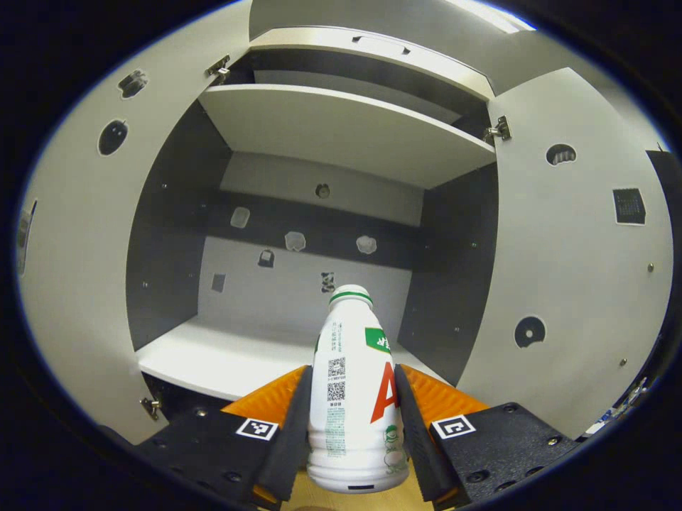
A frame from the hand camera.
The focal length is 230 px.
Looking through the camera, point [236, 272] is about 18.3 inches away.
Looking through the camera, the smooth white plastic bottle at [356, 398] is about 3.7 inches away.
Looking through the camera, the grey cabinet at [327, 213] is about 19.6 inches away.
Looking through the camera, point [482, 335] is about 9.7 inches away.
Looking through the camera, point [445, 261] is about 15.6 inches away.
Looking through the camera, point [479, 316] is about 10.5 inches away.
